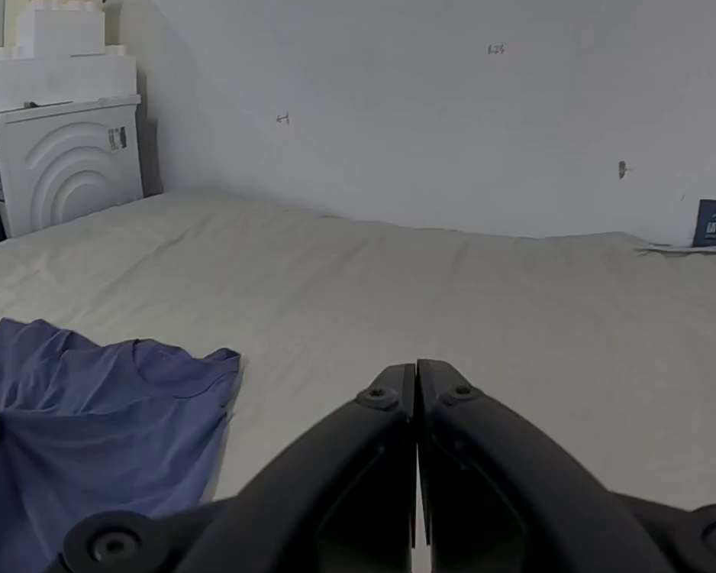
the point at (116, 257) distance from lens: 898 mm
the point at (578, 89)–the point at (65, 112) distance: 1489 mm
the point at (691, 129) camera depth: 776 mm
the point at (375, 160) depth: 1168 mm
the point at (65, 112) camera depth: 1105 mm
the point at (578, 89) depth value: 861 mm
